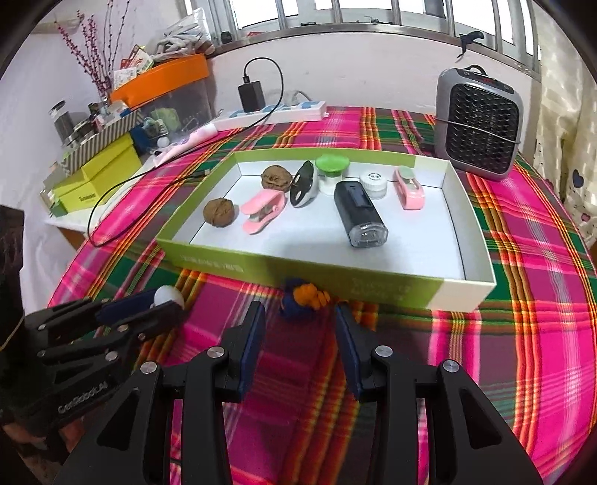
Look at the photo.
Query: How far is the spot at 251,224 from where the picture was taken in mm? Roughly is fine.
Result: About 192mm
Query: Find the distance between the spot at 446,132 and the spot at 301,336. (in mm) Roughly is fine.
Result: About 265mm
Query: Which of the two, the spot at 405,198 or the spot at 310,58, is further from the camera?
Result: The spot at 310,58
